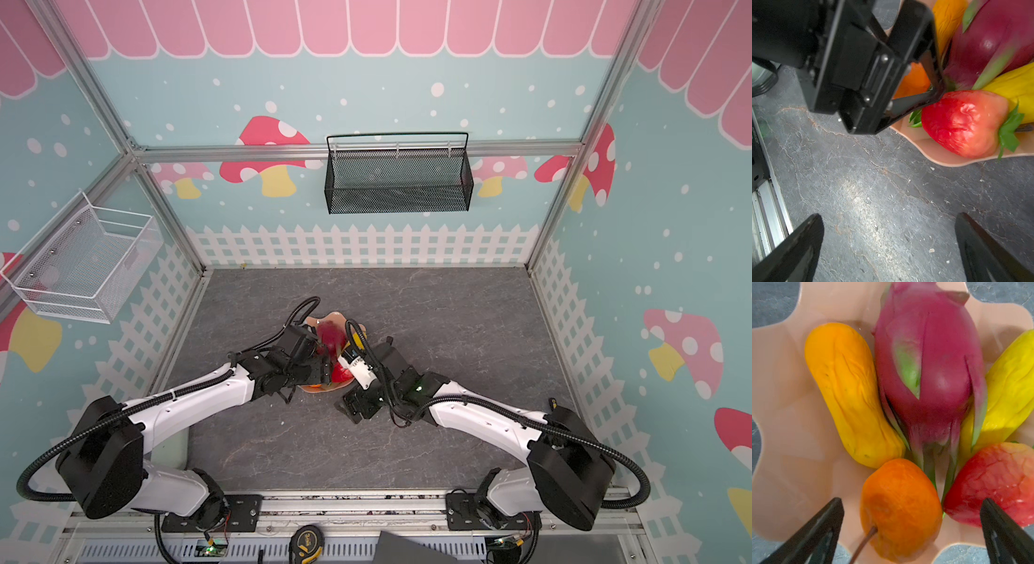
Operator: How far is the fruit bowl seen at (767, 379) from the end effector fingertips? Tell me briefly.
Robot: My estimate: 12.8cm.
